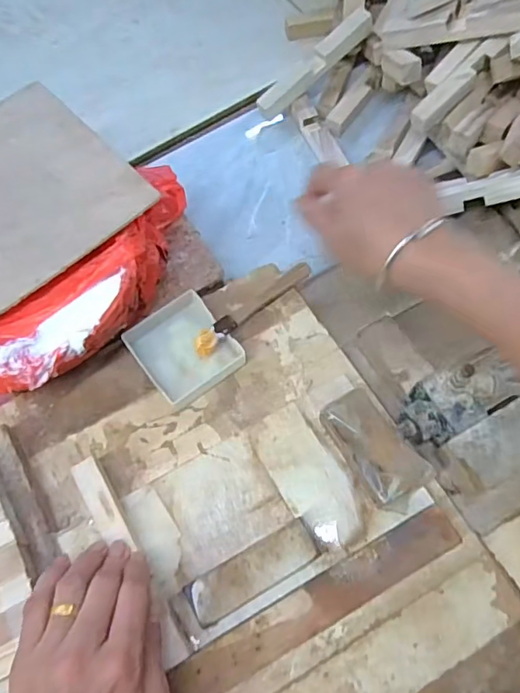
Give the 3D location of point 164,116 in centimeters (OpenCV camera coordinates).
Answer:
(-10.6, -25.0, 59.3)

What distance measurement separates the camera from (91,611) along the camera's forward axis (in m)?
0.277

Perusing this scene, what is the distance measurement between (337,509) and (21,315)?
0.875 ft

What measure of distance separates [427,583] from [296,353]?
19.3 centimetres

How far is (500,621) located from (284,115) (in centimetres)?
51.5

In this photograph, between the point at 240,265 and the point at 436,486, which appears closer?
the point at 436,486

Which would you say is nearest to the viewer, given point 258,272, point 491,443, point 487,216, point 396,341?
point 491,443

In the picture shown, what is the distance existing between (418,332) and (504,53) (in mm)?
259

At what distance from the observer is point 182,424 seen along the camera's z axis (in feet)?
1.311

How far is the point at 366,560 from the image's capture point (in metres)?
0.339

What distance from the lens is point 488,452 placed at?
0.364 metres

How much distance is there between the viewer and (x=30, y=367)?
0.351 m

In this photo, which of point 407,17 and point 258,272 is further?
point 407,17

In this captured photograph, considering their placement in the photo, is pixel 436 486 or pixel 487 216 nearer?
pixel 436 486

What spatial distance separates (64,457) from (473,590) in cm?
30.9

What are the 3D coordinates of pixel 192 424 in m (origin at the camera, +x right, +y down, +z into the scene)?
(-0.053, 0.061, 0.400)

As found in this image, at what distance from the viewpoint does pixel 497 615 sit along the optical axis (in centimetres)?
34.1

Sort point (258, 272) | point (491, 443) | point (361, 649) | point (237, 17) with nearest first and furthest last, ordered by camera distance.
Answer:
point (361, 649) < point (491, 443) < point (258, 272) < point (237, 17)

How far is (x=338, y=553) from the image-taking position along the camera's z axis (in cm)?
35.4

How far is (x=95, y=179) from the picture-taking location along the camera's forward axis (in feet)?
1.365

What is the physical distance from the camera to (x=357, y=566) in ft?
1.109

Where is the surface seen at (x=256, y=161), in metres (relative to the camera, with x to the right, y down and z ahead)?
(-0.004, -0.193, 0.572)

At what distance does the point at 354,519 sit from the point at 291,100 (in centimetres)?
42.7
